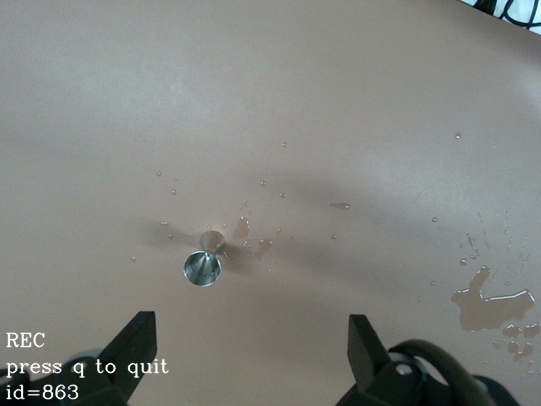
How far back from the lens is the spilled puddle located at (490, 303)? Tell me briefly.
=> Maybe 591 mm.
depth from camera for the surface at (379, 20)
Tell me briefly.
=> 487 mm, roughly.
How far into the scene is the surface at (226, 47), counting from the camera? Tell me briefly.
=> Somewhere near 481 mm.
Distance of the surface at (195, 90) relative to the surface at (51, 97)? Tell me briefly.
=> ~213 mm
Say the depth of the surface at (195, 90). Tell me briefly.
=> Its depth is about 491 mm.
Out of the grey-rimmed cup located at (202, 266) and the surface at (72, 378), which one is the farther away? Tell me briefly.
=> the grey-rimmed cup located at (202, 266)
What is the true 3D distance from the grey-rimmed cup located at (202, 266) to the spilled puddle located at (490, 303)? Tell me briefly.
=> Somewhere around 524 mm.
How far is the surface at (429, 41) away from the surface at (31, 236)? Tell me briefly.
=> Roughly 694 mm.
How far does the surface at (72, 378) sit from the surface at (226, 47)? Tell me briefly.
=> Just about 478 mm.
